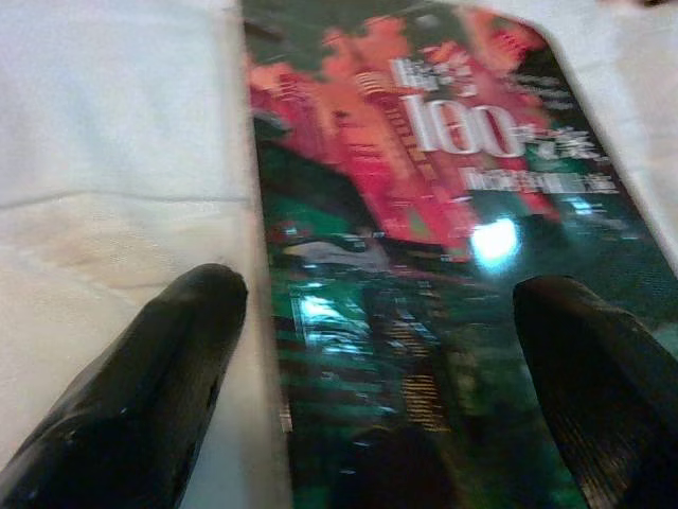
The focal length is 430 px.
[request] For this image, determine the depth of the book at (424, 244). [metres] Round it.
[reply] 0.12 metres
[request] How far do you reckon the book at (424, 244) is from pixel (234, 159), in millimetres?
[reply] 57 millimetres
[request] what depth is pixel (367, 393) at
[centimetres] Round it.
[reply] 10 centimetres
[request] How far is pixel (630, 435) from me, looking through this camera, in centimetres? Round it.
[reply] 6 centimetres
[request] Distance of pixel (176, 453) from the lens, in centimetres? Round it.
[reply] 7 centimetres
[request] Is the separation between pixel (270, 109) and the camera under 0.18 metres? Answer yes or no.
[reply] yes
